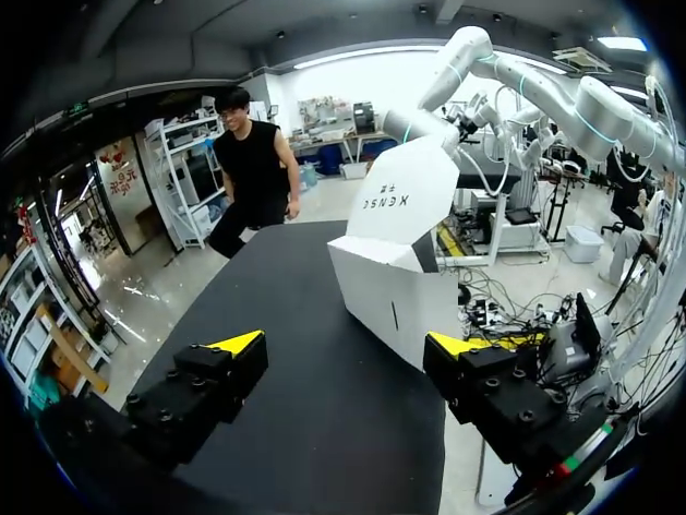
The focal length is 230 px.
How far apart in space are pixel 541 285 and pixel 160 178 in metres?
4.482

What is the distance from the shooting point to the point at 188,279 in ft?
7.279

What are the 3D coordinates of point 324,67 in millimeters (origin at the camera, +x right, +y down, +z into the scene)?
(-419, -4077, 3689)

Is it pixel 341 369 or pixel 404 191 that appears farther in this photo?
pixel 341 369

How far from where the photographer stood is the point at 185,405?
46 mm

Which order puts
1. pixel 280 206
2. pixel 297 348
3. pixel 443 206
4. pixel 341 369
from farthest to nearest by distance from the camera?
pixel 280 206 → pixel 297 348 → pixel 341 369 → pixel 443 206

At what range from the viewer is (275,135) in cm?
119.7

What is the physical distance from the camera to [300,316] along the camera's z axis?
0.494 m

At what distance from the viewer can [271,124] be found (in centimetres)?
118.1

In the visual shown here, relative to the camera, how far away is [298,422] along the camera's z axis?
0.969 ft

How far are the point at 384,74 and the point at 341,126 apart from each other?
1.493 meters

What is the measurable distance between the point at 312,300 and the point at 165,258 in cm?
356.2

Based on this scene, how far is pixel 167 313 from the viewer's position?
5.845 ft

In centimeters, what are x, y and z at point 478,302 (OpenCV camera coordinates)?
(85.9, 29.3, 126.9)

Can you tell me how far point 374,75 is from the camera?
11.808ft

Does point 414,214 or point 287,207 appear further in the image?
point 287,207

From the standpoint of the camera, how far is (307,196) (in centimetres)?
373.3

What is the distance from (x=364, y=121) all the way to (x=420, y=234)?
173.83 inches

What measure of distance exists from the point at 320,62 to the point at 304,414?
546.0cm

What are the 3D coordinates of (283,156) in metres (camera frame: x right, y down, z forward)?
(-0.374, -0.624, 1.300)

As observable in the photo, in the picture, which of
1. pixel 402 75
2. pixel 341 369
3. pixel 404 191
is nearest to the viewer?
pixel 404 191

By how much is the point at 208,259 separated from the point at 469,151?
3070 millimetres

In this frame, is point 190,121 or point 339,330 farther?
point 190,121
